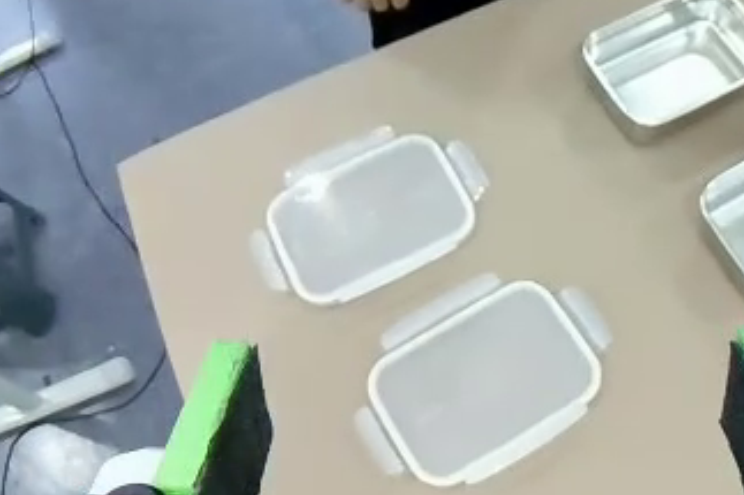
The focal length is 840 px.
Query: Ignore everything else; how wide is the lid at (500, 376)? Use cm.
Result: Roughly 19.6 cm.
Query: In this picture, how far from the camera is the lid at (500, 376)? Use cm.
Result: Roughly 71.5 cm.
